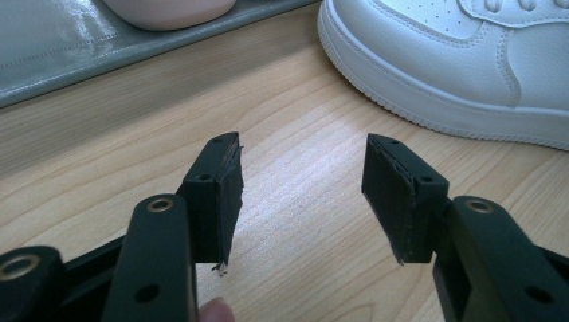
Given the point at (290, 109) and the point at (262, 263), return the one closer to the camera.
point at (262, 263)

Say the depth of the point at (173, 273). I need it in millimetres. Number only.
54

How far away does the point at (3, 226) sit from the point where this was shot? I need it in millimetres. Number only.
132

Where along the depth axis is the sneaker seen at (455, 61), counting from the camera? I need it in millimetres. Number only.
169

How far is the point at (290, 109) away from the sneaker seen at (455, 61)? I need it in millimetres. Number only.
101

Let me know the depth of the point at (367, 126). I need it in millimetres. Number only.
193

depth of the point at (259, 105)
I need it in millimetres. Number only.
189

